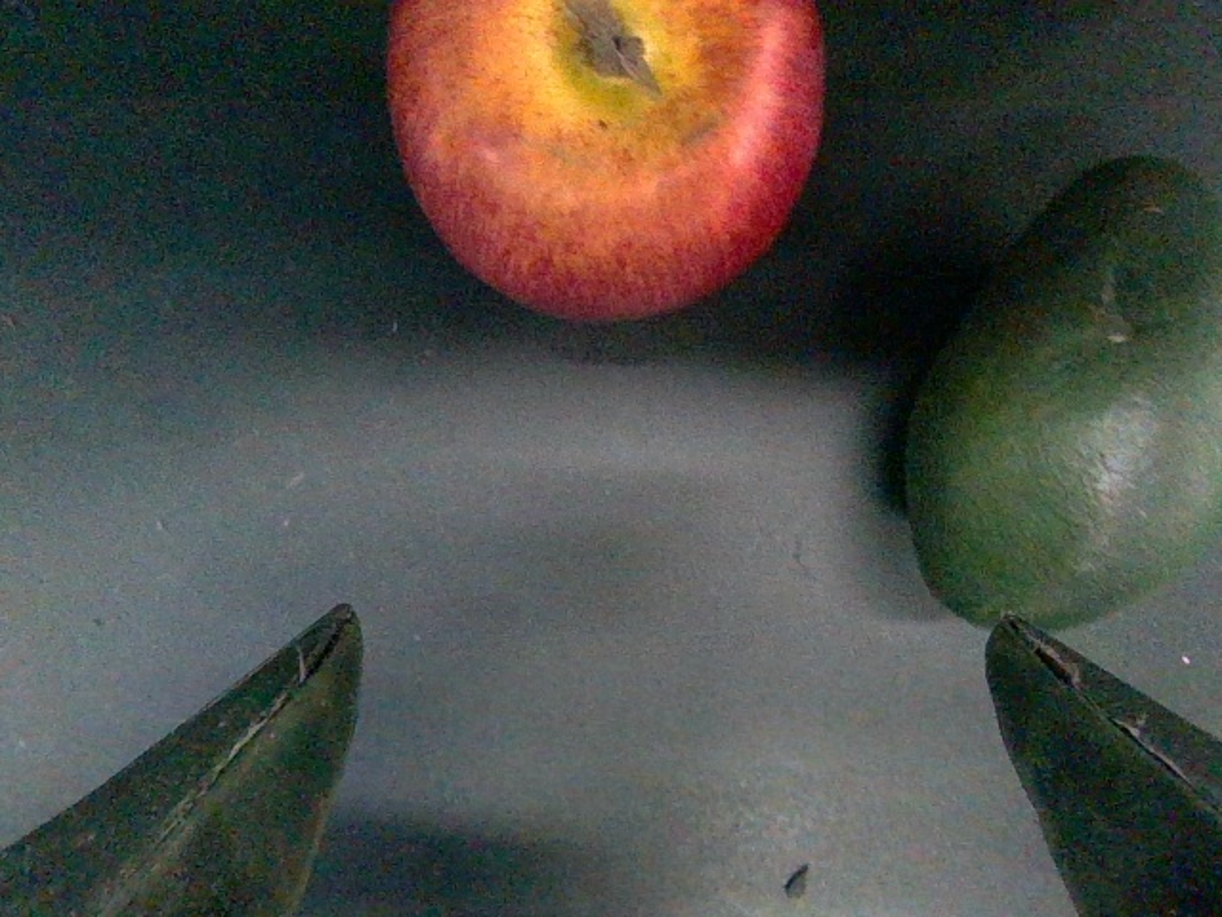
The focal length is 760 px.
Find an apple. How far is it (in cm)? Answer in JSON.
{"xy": [604, 153], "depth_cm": 11.3}
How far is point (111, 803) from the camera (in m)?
0.065
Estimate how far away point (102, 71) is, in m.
0.178
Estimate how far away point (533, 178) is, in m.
0.115
